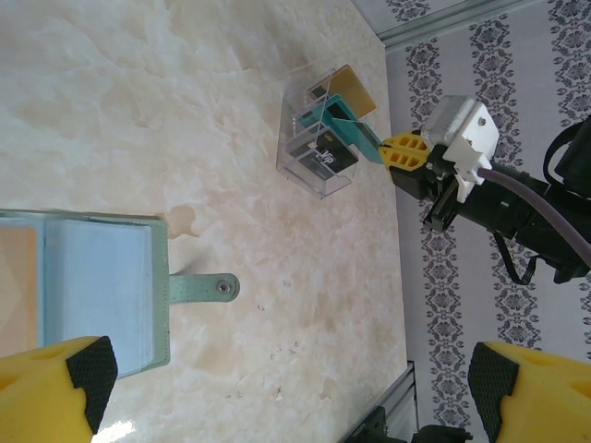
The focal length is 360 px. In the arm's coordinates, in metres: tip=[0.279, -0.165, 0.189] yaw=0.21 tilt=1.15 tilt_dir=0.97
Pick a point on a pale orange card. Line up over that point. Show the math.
Pale orange card: pixel (17, 239)
Spot straight below the gripper: (8, 330)
Gap right in the image ≈ -0.004 m
Gap up in the image ≈ 0.046 m
Image right, in the arm's axes = (cos(yaw), sin(yaw)) = (cos(0.21), sin(0.21)) = (0.978, 0.208)
Image up, in the arm's axes = (-sin(yaw), cos(yaw)) = (-0.208, 0.978)
Move = gap right × image right + gap up × image up = -0.004 × (0.978, 0.208) + 0.046 × (-0.208, 0.978) = (-0.013, 0.044) m
Target = tip + move = (0.279, -0.165) + (-0.013, 0.044) = (0.266, -0.121) m
Distance to move = √((-0.013)² + 0.044²) = 0.046 m
Already lined up (within 0.02 m)? 0.046 ≥ 0.02, so no
